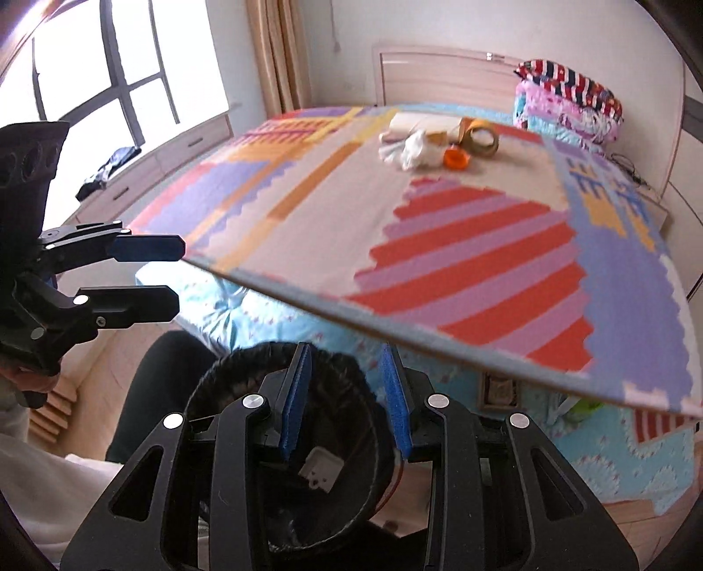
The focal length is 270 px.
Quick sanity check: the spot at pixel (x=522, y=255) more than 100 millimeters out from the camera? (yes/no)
yes

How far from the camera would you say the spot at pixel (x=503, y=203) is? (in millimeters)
232 millimeters

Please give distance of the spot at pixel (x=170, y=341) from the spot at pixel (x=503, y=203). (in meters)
0.523 meters

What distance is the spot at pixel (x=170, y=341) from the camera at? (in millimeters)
386 millimeters

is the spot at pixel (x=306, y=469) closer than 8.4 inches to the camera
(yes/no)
no

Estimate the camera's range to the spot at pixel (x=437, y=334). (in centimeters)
15.4 centimeters

